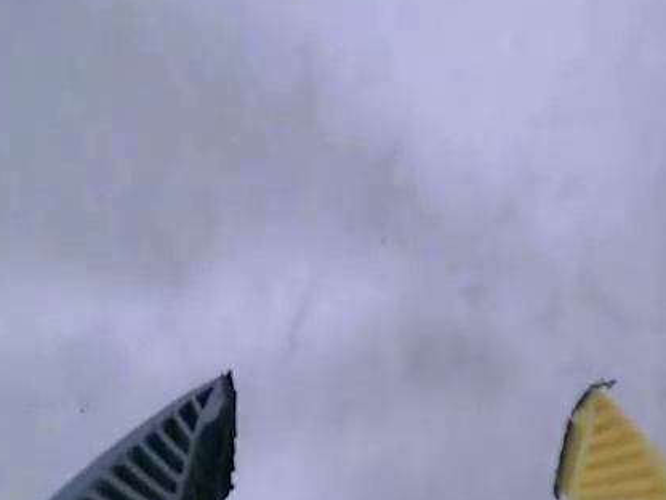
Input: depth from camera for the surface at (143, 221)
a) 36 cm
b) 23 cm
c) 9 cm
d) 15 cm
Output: d
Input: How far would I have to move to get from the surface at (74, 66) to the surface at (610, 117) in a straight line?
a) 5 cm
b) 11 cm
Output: b
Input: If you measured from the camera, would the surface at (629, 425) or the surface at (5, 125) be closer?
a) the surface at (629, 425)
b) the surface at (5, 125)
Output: a
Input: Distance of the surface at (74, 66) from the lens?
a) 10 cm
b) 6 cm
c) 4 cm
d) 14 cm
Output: d
